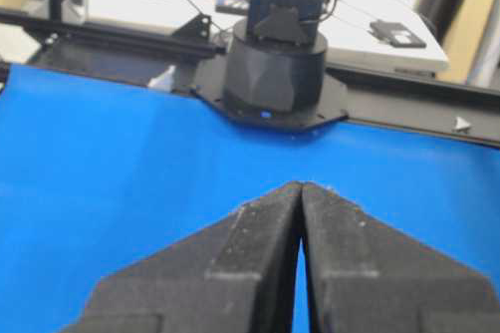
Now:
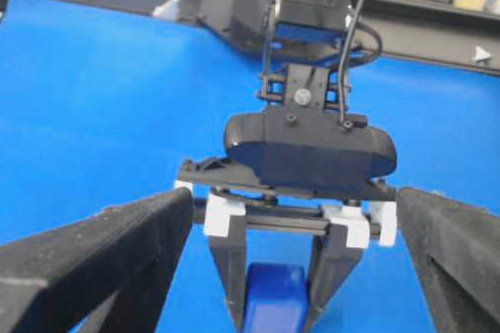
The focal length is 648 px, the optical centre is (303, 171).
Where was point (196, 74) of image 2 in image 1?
[190, 142]
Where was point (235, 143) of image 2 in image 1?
moved
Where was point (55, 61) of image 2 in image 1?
[53, 129]
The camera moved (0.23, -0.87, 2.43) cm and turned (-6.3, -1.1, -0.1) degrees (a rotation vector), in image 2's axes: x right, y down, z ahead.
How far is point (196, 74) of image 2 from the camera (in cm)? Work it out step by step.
In image 1: (190, 142)
Lens distortion: small
Without the rotation = (190, 142) rotated by (6.3, 1.1, 0.1) degrees = (202, 70)
Shift in x = 202 - 196 = 6 px, too small to triangulate
Estimated depth: about 73.0 cm
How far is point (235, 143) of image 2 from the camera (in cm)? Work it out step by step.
In image 1: it moved, so can't triangulate
Estimated depth: about 32.6 cm
